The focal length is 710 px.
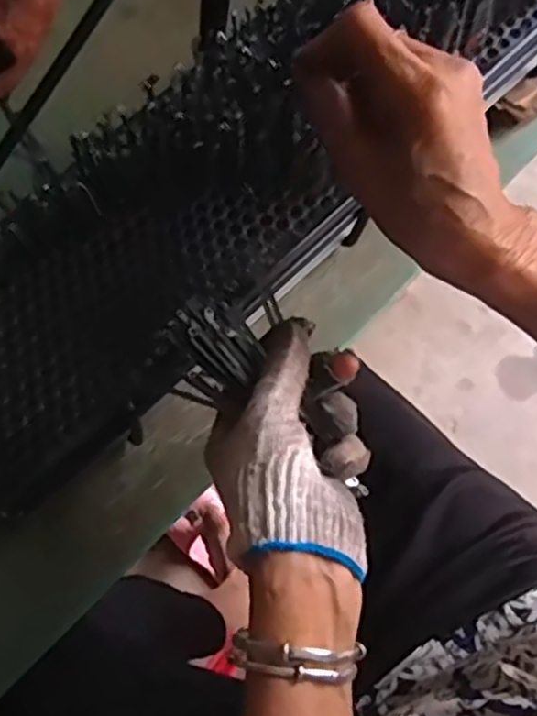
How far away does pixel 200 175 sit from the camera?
43.8cm

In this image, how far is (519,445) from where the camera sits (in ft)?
3.791

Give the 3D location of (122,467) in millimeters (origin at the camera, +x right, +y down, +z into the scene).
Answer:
(-100, 75, 472)

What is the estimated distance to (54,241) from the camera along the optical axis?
420 millimetres

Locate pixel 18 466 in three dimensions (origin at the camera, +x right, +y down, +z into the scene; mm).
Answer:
(-140, 61, 382)

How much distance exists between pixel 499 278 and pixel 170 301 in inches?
7.53

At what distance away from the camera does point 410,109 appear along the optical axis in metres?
0.316

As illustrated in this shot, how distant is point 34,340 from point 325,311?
222mm

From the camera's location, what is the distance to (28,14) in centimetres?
55.9

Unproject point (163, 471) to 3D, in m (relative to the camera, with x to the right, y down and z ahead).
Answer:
(-0.073, 0.078, 0.479)

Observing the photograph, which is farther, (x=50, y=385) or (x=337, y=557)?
(x=50, y=385)

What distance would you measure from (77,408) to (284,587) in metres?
0.163

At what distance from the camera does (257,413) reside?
1.140 feet

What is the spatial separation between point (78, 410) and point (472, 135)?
9.69 inches

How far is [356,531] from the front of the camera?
0.337 meters

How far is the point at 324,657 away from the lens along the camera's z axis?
309 millimetres

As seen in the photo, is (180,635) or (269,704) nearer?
(269,704)

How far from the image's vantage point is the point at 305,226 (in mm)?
454

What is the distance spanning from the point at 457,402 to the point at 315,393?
0.820 meters

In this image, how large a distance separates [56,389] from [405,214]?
212 millimetres

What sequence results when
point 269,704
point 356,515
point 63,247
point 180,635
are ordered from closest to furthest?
point 269,704 < point 356,515 < point 63,247 < point 180,635

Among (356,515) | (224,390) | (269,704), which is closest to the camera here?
(269,704)

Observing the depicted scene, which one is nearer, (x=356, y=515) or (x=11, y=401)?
(x=356, y=515)
